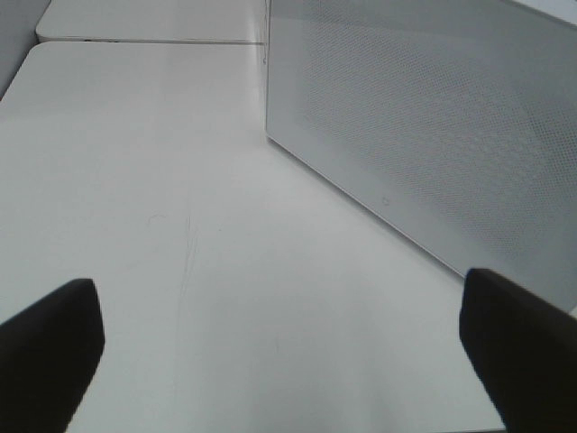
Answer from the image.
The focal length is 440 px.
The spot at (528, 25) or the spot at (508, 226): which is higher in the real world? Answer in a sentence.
It's the spot at (528, 25).
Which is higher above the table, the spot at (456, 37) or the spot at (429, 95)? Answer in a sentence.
The spot at (456, 37) is higher.
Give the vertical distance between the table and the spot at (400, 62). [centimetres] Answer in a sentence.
Its height is 17.4 cm.
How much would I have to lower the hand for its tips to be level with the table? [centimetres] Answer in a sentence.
I'd estimate 24.2 cm.
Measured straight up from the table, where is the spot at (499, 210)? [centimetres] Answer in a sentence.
It's 10.4 cm up.
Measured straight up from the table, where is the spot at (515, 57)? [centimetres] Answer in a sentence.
Its height is 21.4 cm.
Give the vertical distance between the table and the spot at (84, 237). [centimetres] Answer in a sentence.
It's 0.0 cm up.
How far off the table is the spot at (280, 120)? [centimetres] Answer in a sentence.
Its height is 4.0 cm.
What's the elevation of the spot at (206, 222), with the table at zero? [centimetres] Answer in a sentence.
Its height is 0.0 cm.
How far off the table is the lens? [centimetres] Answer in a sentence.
It's 35.3 cm up.
